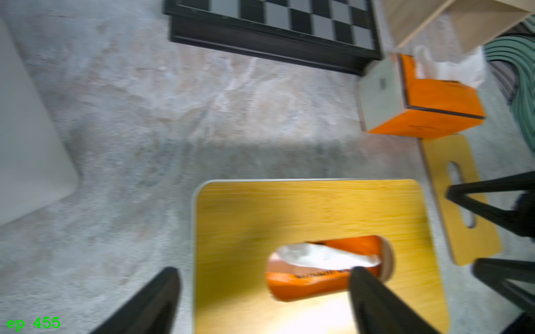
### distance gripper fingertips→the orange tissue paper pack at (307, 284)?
7.3 centimeters

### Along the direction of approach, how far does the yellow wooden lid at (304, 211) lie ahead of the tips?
6.5 centimeters

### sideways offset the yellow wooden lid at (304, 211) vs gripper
right 3.4 centimeters

